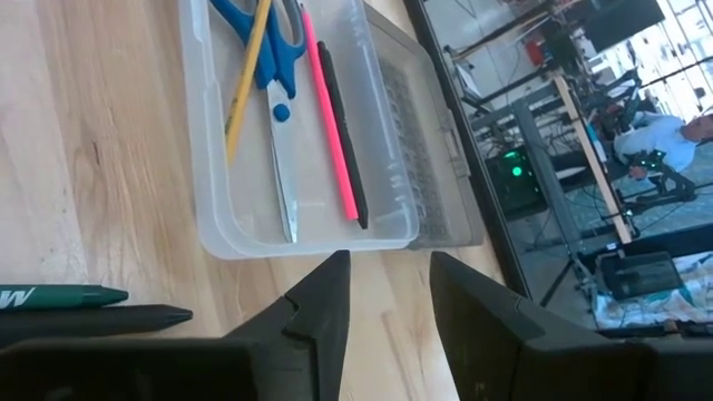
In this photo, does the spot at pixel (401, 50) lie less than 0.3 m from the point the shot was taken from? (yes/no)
no
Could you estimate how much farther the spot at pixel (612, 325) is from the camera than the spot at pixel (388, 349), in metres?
about 3.121 m
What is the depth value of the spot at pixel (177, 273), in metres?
about 0.152 m
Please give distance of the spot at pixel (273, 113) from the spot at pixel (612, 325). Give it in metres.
about 4.145 m
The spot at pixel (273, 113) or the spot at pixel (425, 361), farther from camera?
the spot at pixel (425, 361)
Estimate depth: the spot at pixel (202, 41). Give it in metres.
about 0.156 m
